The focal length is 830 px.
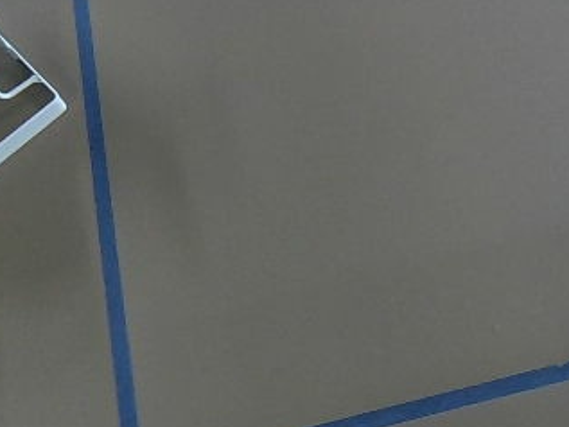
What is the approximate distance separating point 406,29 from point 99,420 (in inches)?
11.81

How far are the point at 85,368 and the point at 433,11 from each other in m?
0.306

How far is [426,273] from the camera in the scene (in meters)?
0.471

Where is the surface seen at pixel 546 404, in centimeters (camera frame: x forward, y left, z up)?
(43.3, -13.9, -10.2)

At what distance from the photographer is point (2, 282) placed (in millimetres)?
506

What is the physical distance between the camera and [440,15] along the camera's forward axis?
53.6 centimetres

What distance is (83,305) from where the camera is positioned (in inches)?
19.41

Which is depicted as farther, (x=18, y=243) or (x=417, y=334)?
(x=18, y=243)

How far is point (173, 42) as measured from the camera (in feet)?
1.821

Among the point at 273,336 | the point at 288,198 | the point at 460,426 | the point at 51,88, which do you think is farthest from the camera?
the point at 51,88

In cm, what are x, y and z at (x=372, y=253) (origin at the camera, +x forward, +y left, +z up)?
(48.0, -5.1, -2.3)

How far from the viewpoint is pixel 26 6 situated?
582 mm

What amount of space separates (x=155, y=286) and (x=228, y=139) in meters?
0.101

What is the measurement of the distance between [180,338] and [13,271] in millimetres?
110

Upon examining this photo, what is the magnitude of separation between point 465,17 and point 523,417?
0.257 metres

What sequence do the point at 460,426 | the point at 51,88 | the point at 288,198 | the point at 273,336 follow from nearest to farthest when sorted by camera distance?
the point at 460,426
the point at 273,336
the point at 288,198
the point at 51,88

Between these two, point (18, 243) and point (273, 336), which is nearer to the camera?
point (273, 336)

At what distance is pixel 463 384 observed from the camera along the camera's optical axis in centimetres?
44.3

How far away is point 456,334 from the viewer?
1.490ft

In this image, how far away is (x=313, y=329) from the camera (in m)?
0.468

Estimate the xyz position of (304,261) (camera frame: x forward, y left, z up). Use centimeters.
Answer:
(48.4, -1.2, -2.8)

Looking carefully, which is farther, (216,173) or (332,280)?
(216,173)

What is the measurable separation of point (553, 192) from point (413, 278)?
9.8cm
